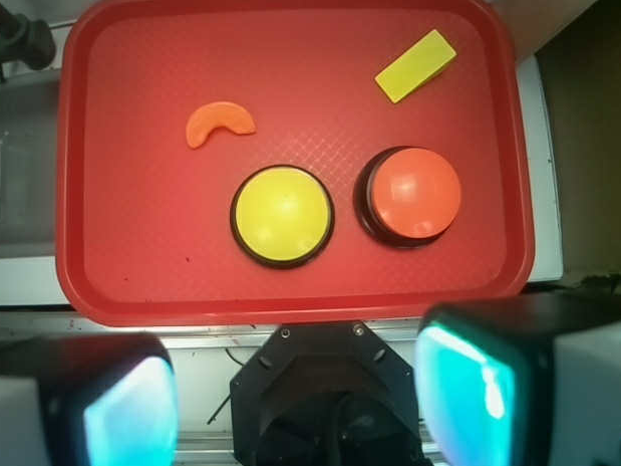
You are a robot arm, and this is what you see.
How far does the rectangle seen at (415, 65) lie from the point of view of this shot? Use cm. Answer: 29.0 cm.
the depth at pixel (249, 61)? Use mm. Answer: 293 mm.
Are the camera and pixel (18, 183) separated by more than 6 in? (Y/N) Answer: Y.
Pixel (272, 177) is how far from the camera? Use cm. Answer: 25.6 cm.
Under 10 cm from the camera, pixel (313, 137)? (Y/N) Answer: N.
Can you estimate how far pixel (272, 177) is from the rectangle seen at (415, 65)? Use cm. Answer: 16.5 cm.
